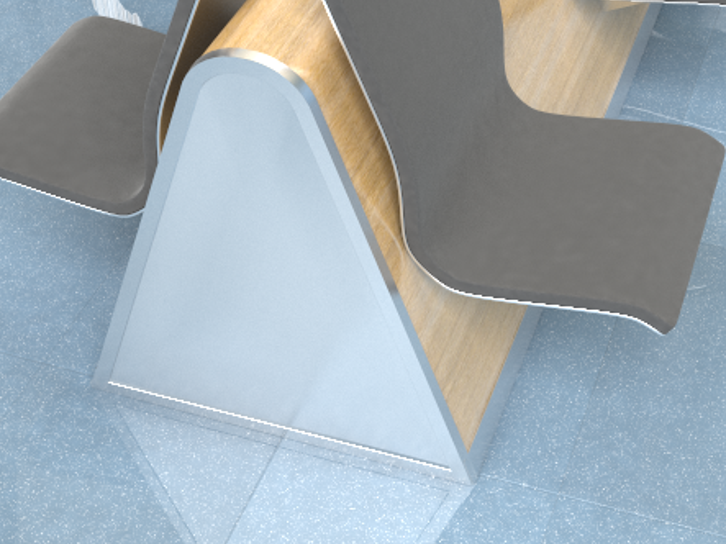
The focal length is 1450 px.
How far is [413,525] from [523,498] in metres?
0.19

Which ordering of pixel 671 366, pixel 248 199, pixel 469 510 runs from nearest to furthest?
pixel 248 199 → pixel 469 510 → pixel 671 366

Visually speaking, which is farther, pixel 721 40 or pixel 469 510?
pixel 721 40

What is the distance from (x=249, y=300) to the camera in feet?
7.83

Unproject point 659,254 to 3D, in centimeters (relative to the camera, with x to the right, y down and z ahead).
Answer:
(47, -3, 230)

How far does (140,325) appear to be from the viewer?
8.27ft

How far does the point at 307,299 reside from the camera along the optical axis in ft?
7.67

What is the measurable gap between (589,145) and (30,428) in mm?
1112

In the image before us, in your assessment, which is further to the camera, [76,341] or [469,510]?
[76,341]

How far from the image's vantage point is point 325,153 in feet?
6.94

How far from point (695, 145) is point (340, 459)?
83 cm

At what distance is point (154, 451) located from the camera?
8.39 ft

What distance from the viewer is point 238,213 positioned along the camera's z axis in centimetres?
227

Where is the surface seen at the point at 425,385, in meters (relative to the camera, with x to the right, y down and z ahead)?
(0.10, 0.18, 2.36)

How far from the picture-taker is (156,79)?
226 cm

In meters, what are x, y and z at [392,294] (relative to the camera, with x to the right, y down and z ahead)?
(0.05, 0.03, 2.26)

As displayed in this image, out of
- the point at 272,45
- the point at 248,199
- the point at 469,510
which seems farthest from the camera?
the point at 469,510

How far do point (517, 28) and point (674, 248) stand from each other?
66cm

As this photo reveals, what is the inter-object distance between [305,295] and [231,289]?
5.2 inches

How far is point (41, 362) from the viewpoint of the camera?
273 cm

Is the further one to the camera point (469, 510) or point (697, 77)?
point (697, 77)

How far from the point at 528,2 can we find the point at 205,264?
91 centimetres

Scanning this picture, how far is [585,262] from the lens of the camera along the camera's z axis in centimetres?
230
